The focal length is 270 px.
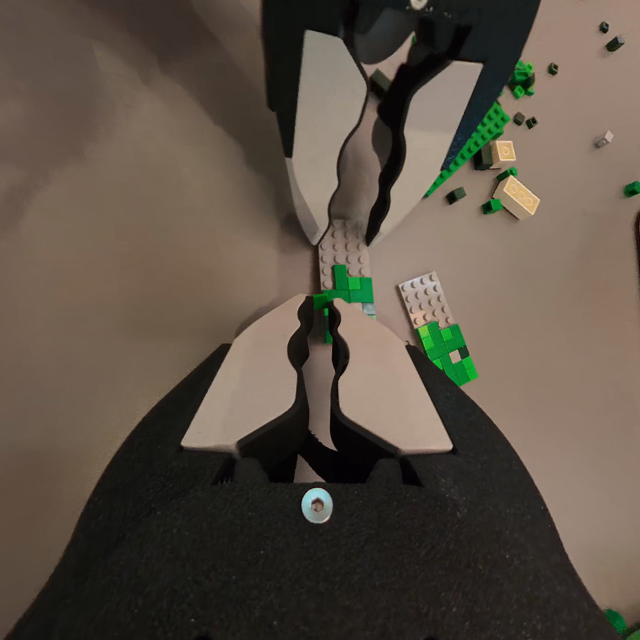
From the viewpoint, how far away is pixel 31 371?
0.132m

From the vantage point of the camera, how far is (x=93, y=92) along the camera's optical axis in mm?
150

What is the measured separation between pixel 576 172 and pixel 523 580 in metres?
0.329

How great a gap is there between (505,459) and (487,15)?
0.462 feet

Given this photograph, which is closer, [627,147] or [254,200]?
[254,200]

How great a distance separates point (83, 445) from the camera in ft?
0.440

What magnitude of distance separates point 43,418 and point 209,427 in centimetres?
12.7

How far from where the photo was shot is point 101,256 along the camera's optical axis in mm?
144

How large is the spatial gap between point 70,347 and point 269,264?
111 mm

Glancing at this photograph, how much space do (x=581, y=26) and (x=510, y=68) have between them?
29.9 centimetres

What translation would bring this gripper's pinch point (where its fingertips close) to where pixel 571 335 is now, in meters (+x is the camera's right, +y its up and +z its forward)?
(0.207, -0.022, 0.078)

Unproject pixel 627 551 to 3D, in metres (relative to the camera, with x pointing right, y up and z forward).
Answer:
(0.247, -0.186, 0.215)

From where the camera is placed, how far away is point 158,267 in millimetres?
150

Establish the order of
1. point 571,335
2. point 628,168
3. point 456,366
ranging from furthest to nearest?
point 628,168
point 571,335
point 456,366

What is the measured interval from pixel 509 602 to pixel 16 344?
0.658ft

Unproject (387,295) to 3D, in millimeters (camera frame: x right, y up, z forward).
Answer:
(47, 17, 185)

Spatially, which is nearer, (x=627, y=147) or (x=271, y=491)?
(x=271, y=491)

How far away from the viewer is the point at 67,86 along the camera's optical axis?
0.483 ft

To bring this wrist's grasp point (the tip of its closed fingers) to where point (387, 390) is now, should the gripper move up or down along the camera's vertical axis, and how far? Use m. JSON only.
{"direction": "down", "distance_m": 0.030}

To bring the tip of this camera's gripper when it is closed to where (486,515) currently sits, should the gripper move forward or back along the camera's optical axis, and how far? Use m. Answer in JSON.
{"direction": "back", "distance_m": 0.092}

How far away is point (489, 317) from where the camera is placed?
20.4 centimetres

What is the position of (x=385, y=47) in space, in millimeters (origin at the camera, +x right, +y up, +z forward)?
(28, 118, 116)

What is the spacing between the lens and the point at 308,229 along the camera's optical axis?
0.155m

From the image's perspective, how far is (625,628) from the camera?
20.5 cm

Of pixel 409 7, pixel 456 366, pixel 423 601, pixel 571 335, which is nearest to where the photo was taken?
pixel 423 601

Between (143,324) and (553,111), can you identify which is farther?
(553,111)

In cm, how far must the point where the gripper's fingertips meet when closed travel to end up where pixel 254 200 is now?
8.1
